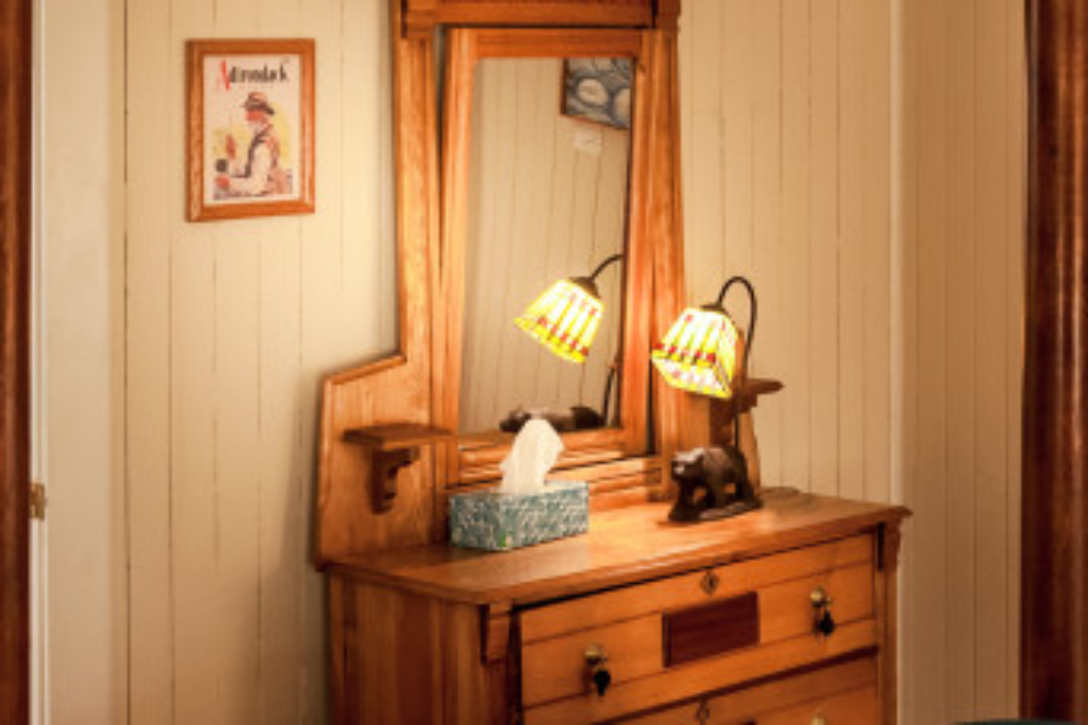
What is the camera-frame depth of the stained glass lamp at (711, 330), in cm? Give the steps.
Edges: (730, 275), (730, 398)
Physical span across the line of sight ≈ 23.3 cm
Apparent span = 398 − 275 = 123 px
Focal length ≈ 2360 px
Depth = focal length × physical span / apparent span = 2360 × 23.3 / 123 = 447.1 cm
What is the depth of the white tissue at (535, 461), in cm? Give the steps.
Edges: (542, 416), (504, 494)
Physical span across the line of sight ≈ 15.4 cm
Apparent span = √((542 − 504)² + (494 − 416)²) = 87 px
Depth = focal length × physical span / apparent span = 2360 × 15.4 / 87 = 417.7 cm
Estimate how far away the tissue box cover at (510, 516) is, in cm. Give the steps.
Edges: (448, 524), (589, 510)
Physical span across the line of sight ≈ 24.9 cm
Apparent span = √((589 − 448)² + (524 − 510)²) = 142 px
Depth = focal length × physical span / apparent span = 2360 × 24.9 / 142 = 413.8 cm
